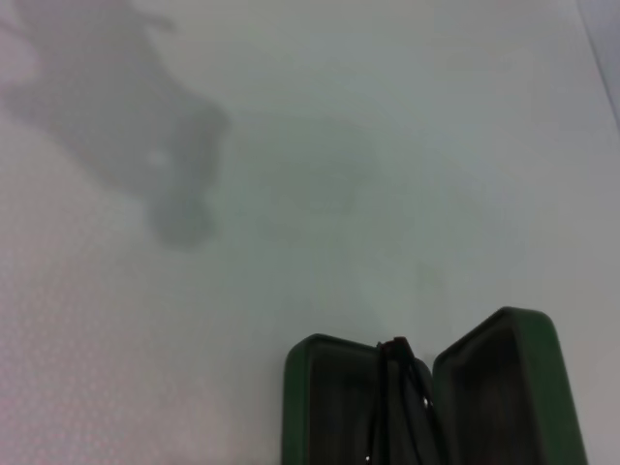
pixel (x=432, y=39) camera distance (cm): 35.1
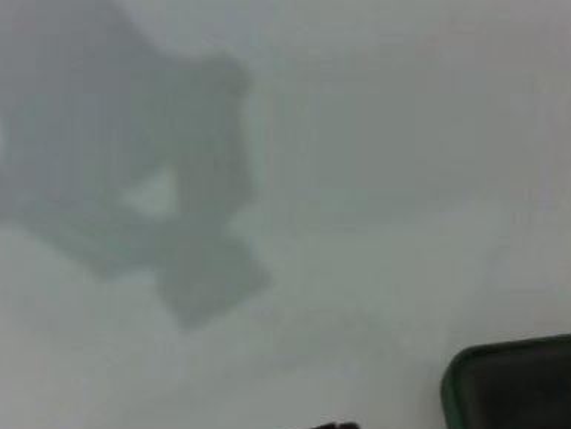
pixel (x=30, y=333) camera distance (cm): 21.9
